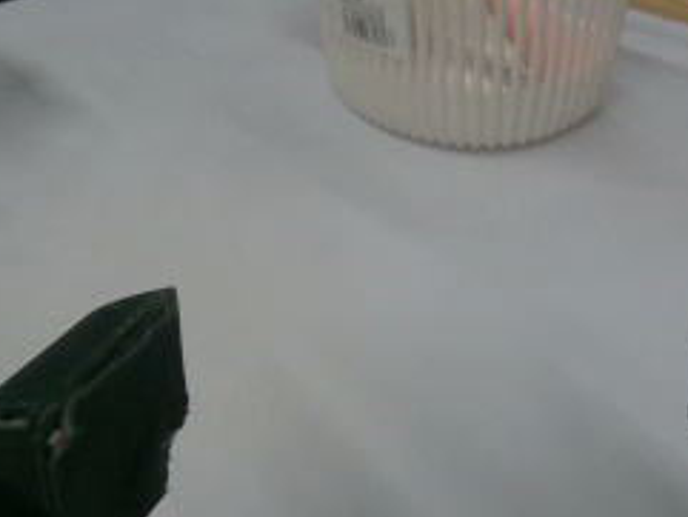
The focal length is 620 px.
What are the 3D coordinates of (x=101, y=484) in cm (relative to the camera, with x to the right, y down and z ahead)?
(-2.7, 2.5, 6.9)

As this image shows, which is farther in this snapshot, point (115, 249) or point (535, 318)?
point (115, 249)

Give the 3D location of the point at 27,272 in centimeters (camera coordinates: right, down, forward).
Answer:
(-12.9, 0.6, 26.0)

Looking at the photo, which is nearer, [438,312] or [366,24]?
[438,312]

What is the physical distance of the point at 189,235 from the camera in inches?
10.47

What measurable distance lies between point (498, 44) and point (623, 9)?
0.06 m

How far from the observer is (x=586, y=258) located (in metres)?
0.23

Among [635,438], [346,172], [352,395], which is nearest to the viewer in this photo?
[635,438]

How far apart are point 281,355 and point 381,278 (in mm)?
49

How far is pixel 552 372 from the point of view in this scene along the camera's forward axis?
7.60 inches

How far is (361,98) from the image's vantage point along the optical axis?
1.011 feet

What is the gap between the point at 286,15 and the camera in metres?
0.43

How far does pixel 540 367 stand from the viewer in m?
0.20

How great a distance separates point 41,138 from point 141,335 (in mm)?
303

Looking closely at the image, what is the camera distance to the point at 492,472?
0.560 feet

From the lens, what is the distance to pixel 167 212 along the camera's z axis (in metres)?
0.28

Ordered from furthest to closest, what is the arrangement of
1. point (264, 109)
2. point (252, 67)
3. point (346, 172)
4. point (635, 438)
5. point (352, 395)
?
point (252, 67) → point (264, 109) → point (346, 172) → point (352, 395) → point (635, 438)

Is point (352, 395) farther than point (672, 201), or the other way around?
point (672, 201)

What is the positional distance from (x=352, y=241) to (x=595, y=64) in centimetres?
13.3

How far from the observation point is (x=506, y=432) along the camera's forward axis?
0.589 feet

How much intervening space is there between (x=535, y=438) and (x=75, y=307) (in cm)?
17.4

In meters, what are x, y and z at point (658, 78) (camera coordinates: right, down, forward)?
(0.165, -0.094, 0.320)

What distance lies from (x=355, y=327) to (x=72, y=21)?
37.4 cm
